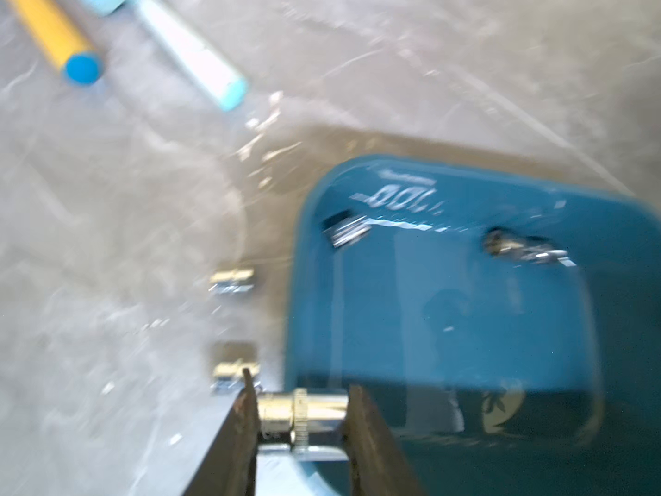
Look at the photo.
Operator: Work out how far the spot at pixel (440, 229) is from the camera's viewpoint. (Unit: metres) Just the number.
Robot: 0.246
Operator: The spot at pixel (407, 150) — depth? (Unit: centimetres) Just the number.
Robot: 25.5
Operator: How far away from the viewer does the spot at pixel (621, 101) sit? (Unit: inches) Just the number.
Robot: 12.6
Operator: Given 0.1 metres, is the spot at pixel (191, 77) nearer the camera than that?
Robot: No.
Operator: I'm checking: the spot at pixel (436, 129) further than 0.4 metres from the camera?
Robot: No.
